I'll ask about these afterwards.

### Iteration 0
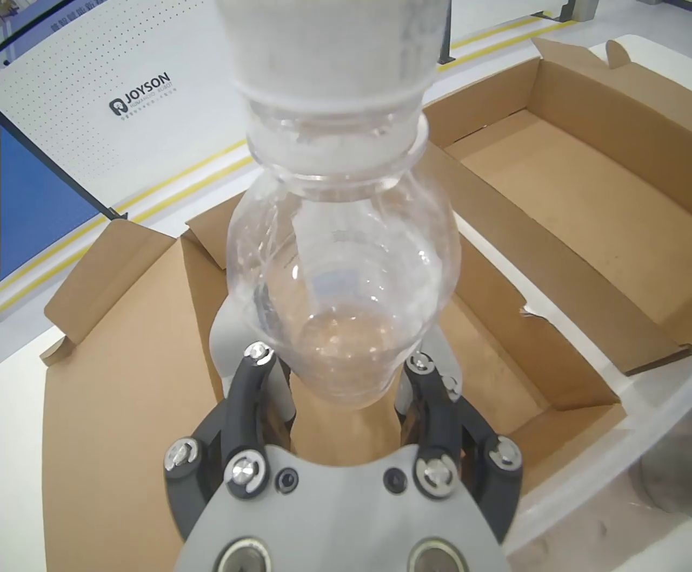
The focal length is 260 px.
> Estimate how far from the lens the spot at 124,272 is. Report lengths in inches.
11.0 in
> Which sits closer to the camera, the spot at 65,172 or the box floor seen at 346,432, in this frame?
the box floor seen at 346,432

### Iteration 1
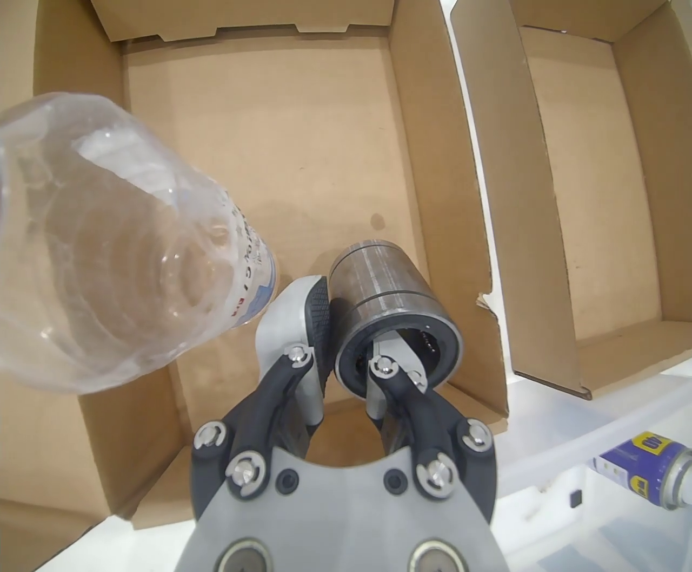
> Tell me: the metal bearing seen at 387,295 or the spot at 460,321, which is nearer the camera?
the metal bearing seen at 387,295
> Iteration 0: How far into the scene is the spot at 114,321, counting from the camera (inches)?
11.1 in
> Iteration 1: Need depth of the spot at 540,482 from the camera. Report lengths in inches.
4.5 in

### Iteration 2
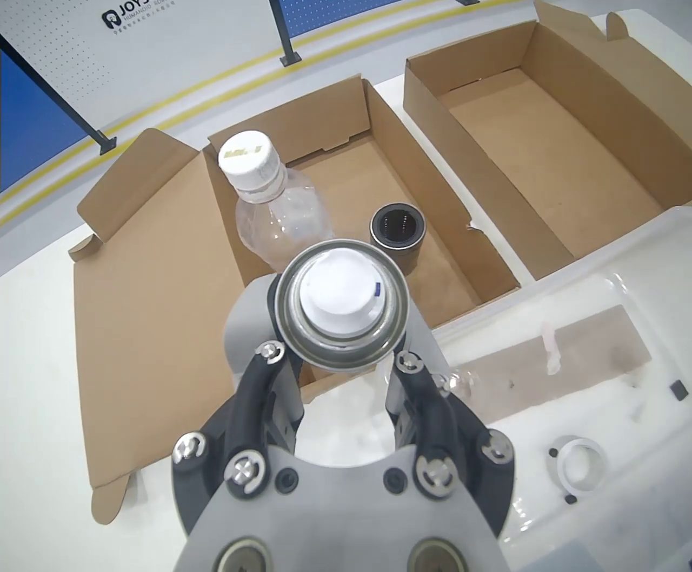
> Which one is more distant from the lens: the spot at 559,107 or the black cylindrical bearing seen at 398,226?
the spot at 559,107
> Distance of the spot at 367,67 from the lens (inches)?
63.9 in
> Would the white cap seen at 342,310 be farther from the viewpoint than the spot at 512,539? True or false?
false

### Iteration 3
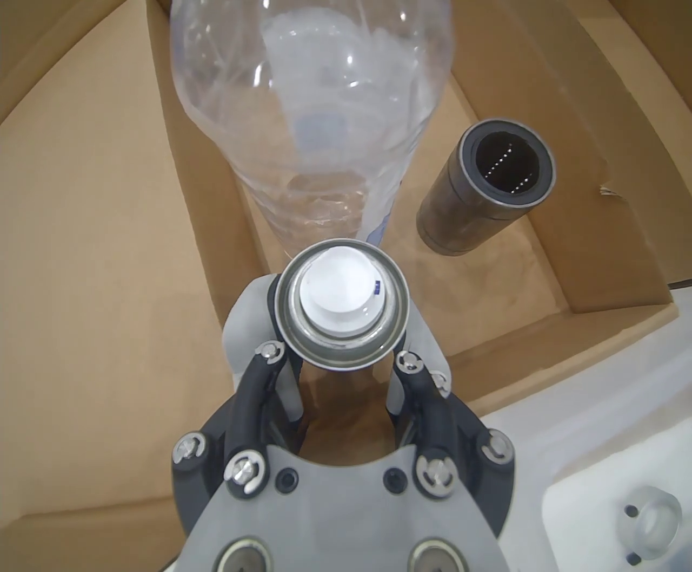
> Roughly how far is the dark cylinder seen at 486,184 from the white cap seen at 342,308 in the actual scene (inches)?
3.8 in

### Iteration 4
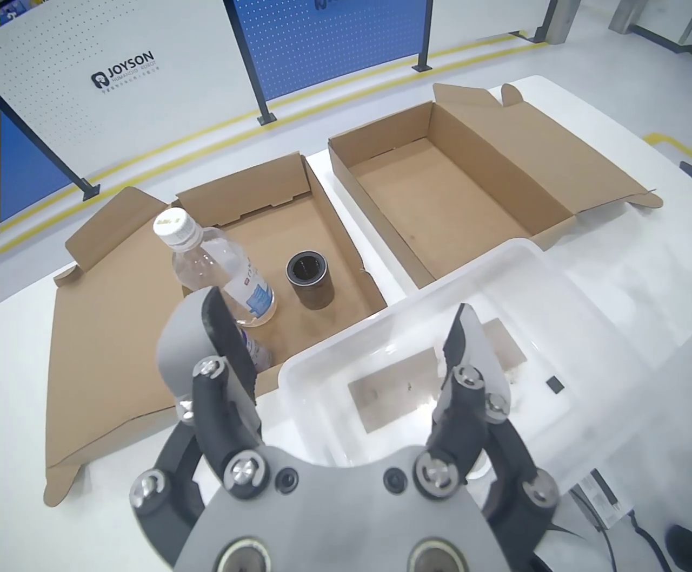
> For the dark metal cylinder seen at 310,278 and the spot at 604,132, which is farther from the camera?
the spot at 604,132
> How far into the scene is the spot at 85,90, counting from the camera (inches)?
57.2 in
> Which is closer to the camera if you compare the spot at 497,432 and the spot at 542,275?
the spot at 497,432
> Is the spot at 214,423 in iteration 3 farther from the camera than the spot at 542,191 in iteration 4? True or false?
false
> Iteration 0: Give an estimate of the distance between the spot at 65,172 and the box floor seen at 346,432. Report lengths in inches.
97.0 in
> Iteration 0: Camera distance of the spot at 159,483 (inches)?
6.9 in
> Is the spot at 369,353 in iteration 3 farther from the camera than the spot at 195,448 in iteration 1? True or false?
true
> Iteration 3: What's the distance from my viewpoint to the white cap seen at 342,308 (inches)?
3.3 in
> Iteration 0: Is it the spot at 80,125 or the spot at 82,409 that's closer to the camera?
the spot at 82,409
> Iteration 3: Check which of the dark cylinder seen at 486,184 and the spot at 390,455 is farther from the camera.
the dark cylinder seen at 486,184
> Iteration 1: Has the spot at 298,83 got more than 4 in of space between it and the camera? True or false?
true
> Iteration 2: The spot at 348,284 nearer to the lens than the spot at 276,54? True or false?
true
